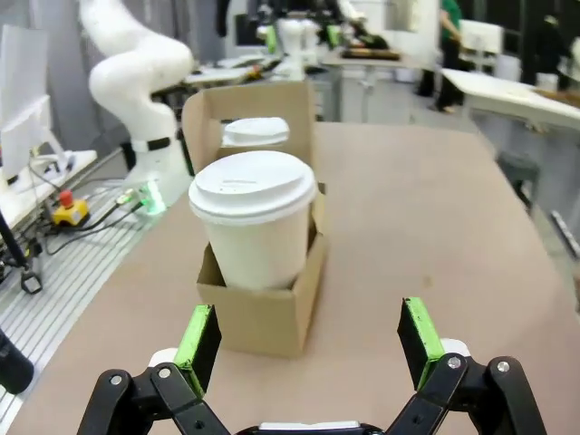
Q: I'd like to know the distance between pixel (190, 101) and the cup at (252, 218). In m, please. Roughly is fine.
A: 0.11 m
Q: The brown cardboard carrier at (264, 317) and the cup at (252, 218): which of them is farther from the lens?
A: The brown cardboard carrier.
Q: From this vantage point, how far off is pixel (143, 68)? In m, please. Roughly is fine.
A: Pixel (143, 68) sits about 0.60 m away.
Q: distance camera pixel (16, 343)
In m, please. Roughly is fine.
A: Close to 0.46 m.
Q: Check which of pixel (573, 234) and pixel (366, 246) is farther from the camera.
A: That's pixel (573, 234).
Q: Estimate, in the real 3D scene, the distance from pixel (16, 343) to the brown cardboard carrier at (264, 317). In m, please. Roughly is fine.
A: About 0.58 m.
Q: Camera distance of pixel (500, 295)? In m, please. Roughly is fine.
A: Looks like 0.32 m.
